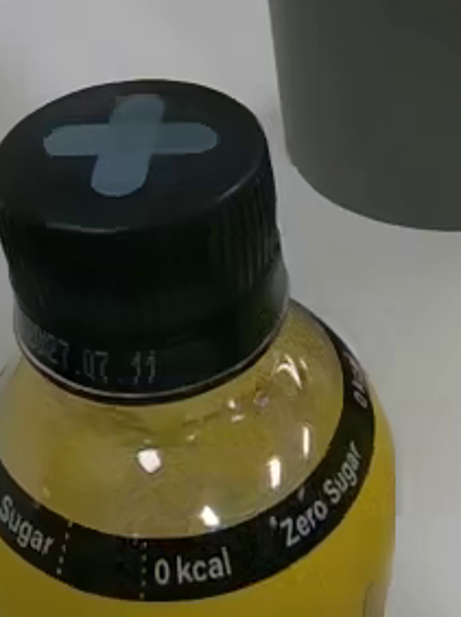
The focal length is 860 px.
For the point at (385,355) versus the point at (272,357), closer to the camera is the point at (272,357).
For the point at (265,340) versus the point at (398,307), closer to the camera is the point at (265,340).
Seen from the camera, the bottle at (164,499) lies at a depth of ten centimetres.
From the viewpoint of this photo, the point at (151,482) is ten centimetres away.
